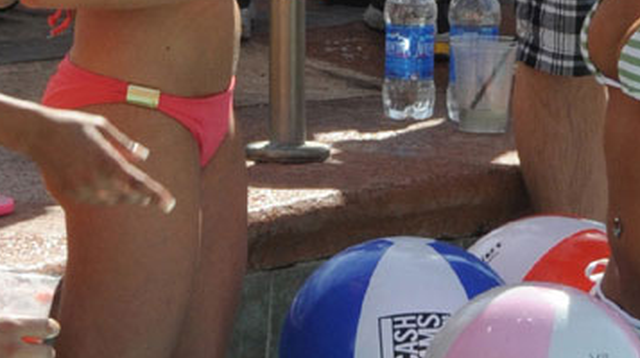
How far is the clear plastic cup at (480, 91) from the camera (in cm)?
1175.8
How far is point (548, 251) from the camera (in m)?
9.97
